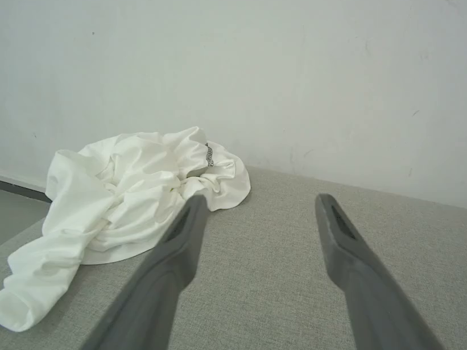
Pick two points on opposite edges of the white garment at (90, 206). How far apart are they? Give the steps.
Actual size ≈ 14.1 cm
Edge pixels: (57, 151), (122, 260)
Size in the image = √((122 − 57)² + (260 − 151)²) = 127 px
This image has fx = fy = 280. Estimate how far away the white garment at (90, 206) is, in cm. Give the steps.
Depth = focal length × actual size / size in the image = 280 × 14.1 / 127 = 31.1 cm
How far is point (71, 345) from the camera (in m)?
0.22
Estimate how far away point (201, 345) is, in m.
0.23
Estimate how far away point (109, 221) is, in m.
0.31
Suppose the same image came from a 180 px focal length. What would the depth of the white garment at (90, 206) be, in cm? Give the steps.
Depth = focal length × actual size / size in the image = 180 × 14.1 / 127 = 20.0 cm
